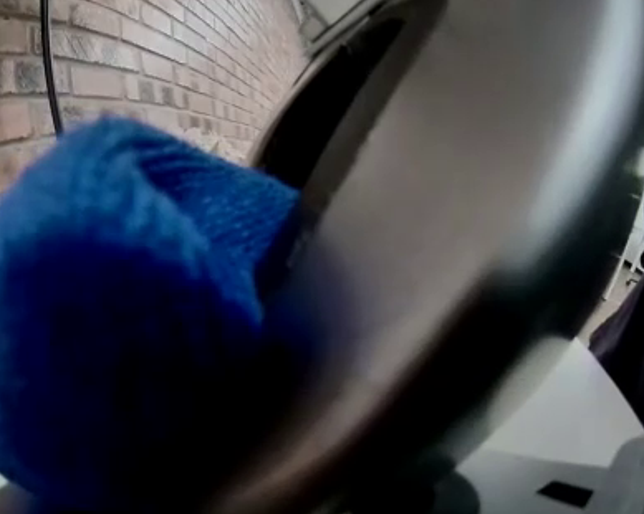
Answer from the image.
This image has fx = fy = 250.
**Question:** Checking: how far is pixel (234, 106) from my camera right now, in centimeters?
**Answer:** 84.0 cm.

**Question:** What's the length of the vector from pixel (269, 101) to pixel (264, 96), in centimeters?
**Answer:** 9.7 cm.

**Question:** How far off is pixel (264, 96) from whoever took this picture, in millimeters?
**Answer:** 1181 mm.

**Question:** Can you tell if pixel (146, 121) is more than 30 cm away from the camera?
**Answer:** Yes.

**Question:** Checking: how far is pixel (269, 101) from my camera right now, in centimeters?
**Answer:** 127.4 cm.

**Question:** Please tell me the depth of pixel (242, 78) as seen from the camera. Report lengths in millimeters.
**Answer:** 888 mm.

